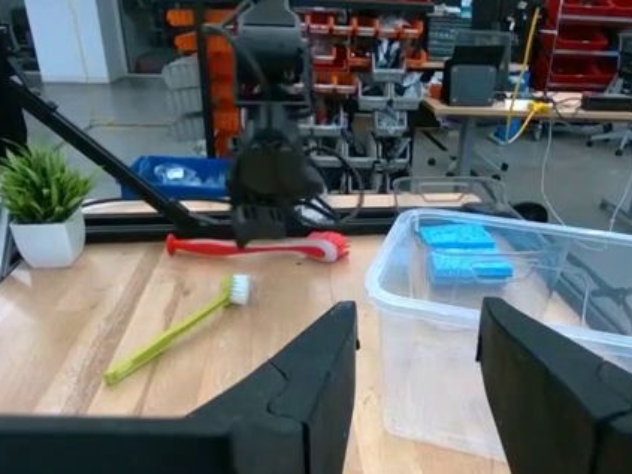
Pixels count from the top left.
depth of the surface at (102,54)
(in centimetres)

Estimated at 530.3 cm.

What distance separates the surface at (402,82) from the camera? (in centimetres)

I'd say 226.1 cm.

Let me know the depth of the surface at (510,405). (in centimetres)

Close to 8.3 cm.

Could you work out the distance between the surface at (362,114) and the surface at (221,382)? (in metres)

I get 2.023 m.

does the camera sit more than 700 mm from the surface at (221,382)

No

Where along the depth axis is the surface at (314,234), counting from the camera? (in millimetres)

Roughly 747 mm from the viewpoint.

